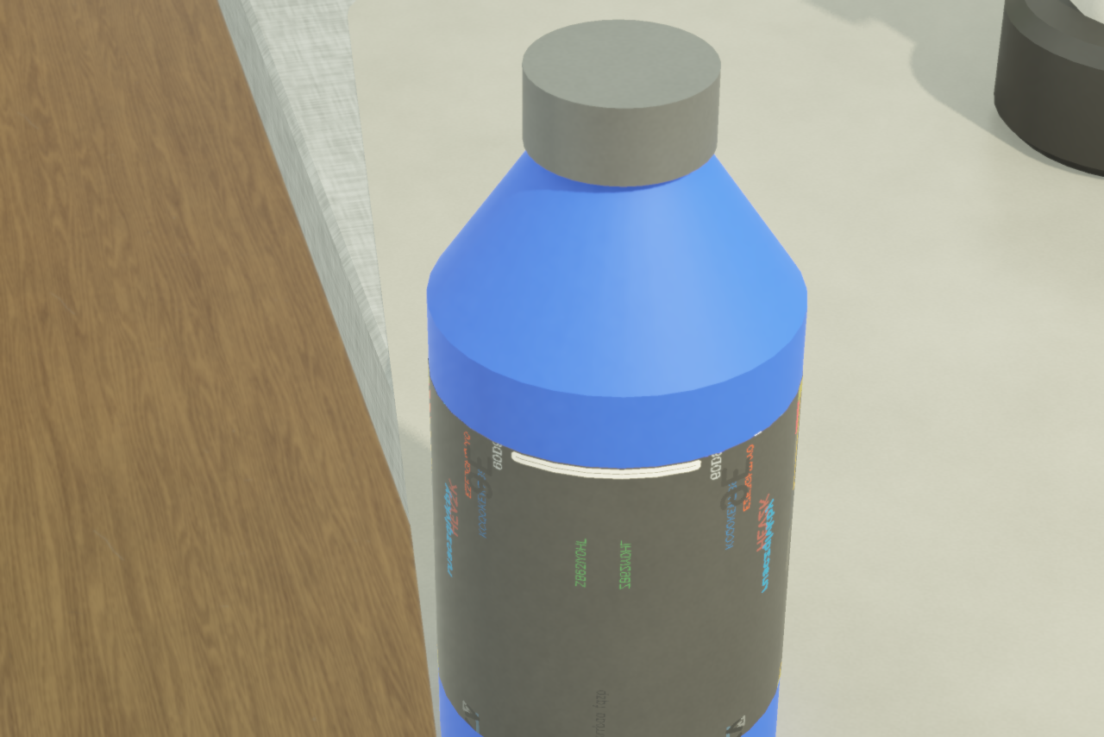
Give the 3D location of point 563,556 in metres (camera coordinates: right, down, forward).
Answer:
(0.002, 0.029, 0.370)

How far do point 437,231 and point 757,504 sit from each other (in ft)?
0.703

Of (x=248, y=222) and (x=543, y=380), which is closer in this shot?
(x=543, y=380)

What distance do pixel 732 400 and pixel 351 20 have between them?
341 mm

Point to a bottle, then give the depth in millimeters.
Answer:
[614,412], 353 millimeters

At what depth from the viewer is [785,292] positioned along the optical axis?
0.368 metres

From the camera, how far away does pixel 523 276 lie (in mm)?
356

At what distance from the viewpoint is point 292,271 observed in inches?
92.10

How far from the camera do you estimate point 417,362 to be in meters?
0.525

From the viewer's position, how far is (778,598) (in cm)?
39.6

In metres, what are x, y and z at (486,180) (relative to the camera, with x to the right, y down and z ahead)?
(-0.016, -0.047, 0.594)

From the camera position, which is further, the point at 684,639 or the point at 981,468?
the point at 981,468

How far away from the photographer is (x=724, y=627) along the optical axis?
1.259 feet

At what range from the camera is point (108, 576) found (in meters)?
1.937

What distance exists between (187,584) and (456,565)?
157.3cm

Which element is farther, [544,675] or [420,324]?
[420,324]

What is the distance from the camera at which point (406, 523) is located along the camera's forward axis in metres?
1.998

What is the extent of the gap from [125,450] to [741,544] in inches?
69.21
